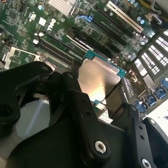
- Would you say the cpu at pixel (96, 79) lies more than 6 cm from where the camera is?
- yes
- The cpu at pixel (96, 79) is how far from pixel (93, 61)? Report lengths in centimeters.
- 1.9 cm
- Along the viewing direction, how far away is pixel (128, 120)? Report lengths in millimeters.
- 98 mm
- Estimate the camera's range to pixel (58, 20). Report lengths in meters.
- 0.286 m
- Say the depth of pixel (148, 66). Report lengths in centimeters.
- 26.5 cm
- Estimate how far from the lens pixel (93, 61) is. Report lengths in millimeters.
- 130 mm
